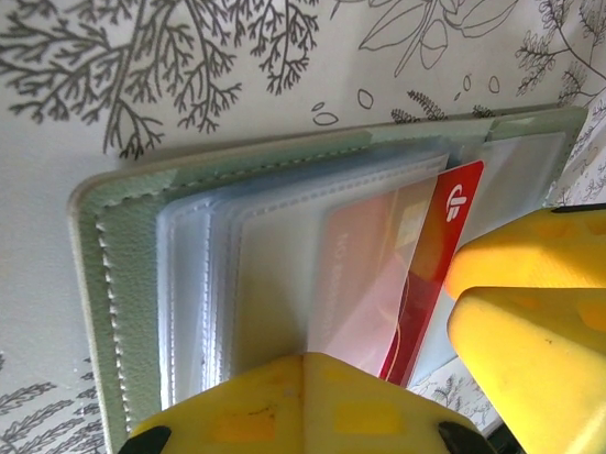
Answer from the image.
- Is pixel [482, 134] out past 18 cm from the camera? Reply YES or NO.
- NO
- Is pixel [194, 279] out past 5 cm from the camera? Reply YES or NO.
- YES
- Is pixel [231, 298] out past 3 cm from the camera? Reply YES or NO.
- YES
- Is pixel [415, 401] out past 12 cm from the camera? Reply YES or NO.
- NO
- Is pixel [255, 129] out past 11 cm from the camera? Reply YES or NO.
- NO
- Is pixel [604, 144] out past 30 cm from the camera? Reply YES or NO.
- NO
